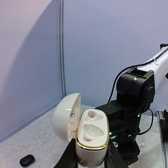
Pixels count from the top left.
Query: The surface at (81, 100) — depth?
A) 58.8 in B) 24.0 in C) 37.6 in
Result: C) 37.6 in
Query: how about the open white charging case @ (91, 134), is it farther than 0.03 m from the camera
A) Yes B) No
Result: A) Yes
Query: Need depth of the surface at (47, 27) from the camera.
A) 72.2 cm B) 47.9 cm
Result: A) 72.2 cm
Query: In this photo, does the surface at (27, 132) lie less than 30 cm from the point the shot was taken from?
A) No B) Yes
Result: A) No
